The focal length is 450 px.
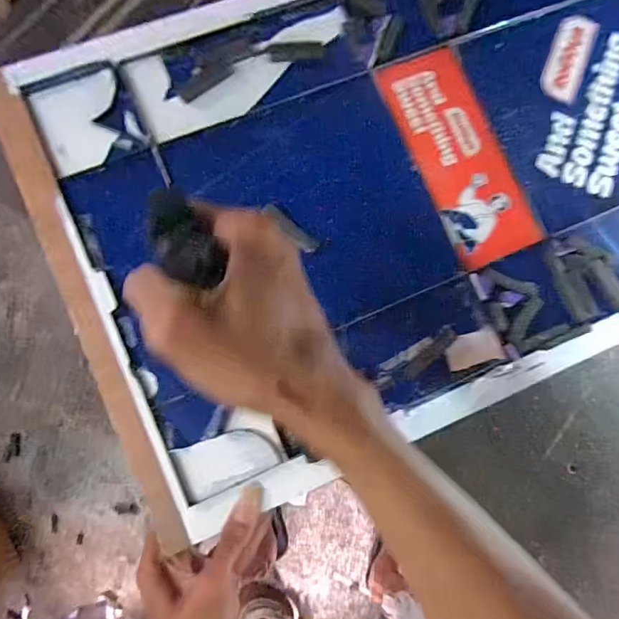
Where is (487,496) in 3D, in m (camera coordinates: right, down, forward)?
(0.153, 0.161, 0.355)

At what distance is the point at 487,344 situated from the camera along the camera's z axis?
35.9 centimetres

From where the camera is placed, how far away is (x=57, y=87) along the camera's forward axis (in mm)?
411

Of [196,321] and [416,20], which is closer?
[196,321]

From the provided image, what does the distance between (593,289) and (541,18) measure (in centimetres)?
26.1

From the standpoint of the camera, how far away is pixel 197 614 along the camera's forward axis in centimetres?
29.4

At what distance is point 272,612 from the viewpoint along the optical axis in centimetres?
56.8

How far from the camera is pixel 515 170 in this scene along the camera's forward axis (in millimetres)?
395

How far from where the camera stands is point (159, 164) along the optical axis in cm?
39.6

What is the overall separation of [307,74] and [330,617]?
1160 mm

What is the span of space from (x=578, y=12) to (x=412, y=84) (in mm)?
180

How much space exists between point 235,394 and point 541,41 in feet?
1.452

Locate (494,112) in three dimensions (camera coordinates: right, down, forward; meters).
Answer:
(0.172, -0.180, 0.410)

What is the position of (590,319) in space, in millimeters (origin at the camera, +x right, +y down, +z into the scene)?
(240, 9, 356)

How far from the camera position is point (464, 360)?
0.360m

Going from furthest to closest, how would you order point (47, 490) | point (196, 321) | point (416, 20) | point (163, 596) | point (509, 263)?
point (47, 490), point (416, 20), point (509, 263), point (163, 596), point (196, 321)

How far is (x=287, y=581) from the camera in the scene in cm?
103.6

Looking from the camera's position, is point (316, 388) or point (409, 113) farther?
point (409, 113)

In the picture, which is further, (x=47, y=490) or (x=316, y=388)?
(x=47, y=490)

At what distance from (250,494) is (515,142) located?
38.0cm

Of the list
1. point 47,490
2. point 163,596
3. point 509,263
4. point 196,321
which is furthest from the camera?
point 47,490

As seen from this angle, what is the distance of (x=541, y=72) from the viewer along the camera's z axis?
0.414 meters

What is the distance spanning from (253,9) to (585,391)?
0.450 m
